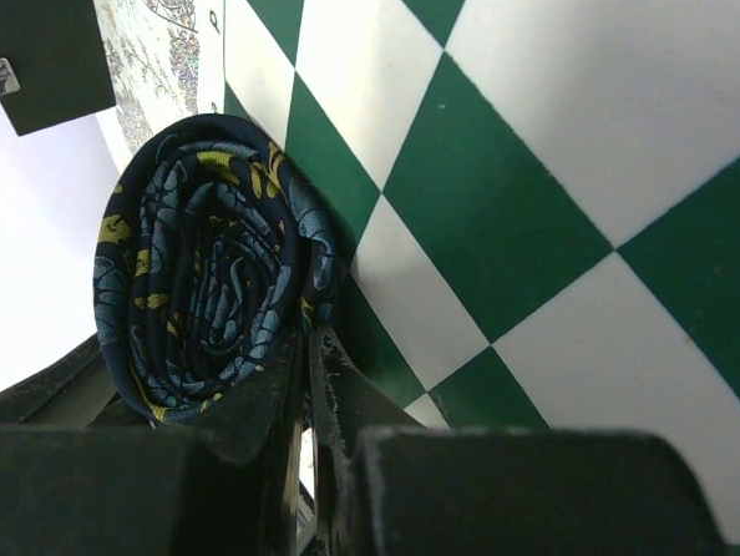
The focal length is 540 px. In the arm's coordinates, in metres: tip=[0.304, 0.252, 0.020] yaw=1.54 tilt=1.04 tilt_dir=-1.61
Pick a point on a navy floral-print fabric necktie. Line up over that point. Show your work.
Navy floral-print fabric necktie: pixel (214, 247)
Where the gripper would land: (352, 307)
Offset right in the picture: about -0.042 m
Offset up in the picture: about -0.001 m
Picture right, in the arm's axes = (cos(yaw), sin(yaw)) = (cos(1.54), sin(1.54)) = (0.031, 1.000)
Picture up, in the arm's axes = (-sin(yaw), cos(yaw)) = (-1.000, 0.031)
Move = offset right * picture right + offset up * picture up = -0.042 * (0.031, 1.000) + (-0.001) * (-1.000, 0.031) = (0.000, -0.042) m
Target = tip + move = (0.304, 0.252) + (0.000, -0.042) = (0.304, 0.210) m
Distance to move = sqrt(0.000^2 + (-0.042)^2) = 0.042 m
Lined up to begin with (within 0.02 m)? 0.042 >= 0.02, so no
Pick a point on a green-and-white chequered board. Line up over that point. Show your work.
Green-and-white chequered board: pixel (548, 119)
Where the gripper would land: (352, 307)
Offset right in the picture: about 0.037 m
Offset up in the picture: about 0.085 m
Picture right, in the arm's axes = (cos(yaw), sin(yaw)) = (cos(1.54), sin(1.54)) = (0.031, 1.000)
Picture up, in the arm's axes = (-sin(yaw), cos(yaw)) = (-1.000, 0.031)
Move = offset right * picture right + offset up * picture up = 0.037 * (0.031, 1.000) + 0.085 * (-1.000, 0.031) = (-0.084, 0.040) m
Target = tip + move = (0.304, 0.252) + (-0.084, 0.040) = (0.220, 0.292) m
Distance to move = sqrt((-0.084)^2 + 0.040^2) = 0.093 m
Lined up to begin with (within 0.02 m)? 0.093 >= 0.02, so no
